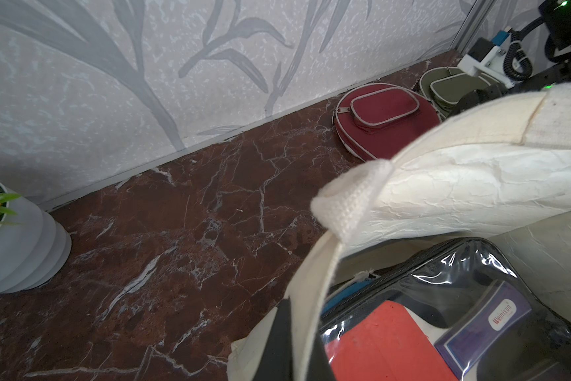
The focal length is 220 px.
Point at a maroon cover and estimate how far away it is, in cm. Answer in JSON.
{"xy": [385, 115], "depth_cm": 43.5}
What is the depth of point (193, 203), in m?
0.394
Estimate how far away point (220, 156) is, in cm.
44.2
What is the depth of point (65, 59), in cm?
28.6
